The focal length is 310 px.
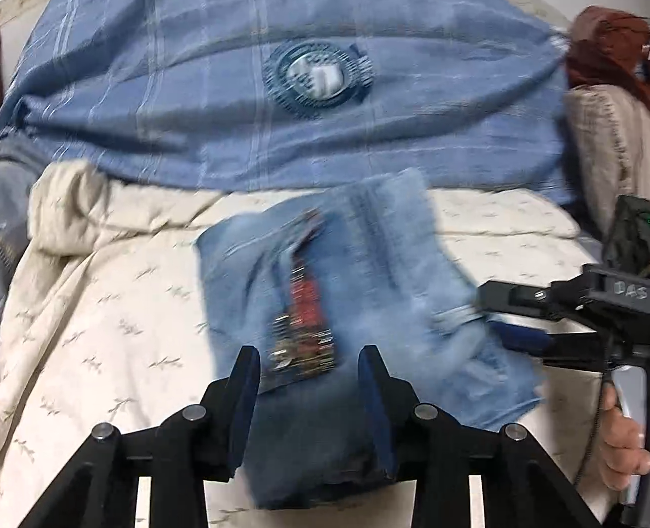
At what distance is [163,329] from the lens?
227mm

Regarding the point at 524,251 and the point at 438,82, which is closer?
the point at 524,251

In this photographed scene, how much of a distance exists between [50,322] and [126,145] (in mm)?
257

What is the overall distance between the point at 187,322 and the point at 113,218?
18.1 cm

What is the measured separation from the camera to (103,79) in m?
0.315

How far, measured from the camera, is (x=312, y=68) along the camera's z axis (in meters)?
0.373

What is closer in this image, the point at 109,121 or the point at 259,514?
the point at 259,514

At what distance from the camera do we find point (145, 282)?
0.265m

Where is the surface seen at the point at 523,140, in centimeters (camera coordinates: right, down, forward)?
(37.3, -23.2, 46.1)

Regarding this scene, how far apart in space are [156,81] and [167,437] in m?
0.454

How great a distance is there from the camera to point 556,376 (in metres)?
0.219

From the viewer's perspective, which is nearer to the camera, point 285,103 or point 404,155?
point 285,103

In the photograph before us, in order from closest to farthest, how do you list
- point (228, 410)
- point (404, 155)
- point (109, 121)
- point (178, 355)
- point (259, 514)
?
point (228, 410), point (259, 514), point (178, 355), point (109, 121), point (404, 155)

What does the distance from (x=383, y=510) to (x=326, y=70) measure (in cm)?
48.4

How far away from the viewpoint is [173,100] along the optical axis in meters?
0.324

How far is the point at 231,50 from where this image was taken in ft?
1.152

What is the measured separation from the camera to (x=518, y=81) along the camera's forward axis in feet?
1.339

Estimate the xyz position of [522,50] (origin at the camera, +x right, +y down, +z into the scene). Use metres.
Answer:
(0.393, -0.419, 0.405)

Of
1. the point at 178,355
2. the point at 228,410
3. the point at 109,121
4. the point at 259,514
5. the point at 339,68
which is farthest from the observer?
the point at 339,68

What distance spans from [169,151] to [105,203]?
0.370ft

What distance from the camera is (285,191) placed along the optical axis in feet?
1.301

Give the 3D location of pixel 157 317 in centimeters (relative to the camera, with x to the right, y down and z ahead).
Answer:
(-14.2, 4.5, 23.5)

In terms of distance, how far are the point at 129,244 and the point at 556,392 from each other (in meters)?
0.469
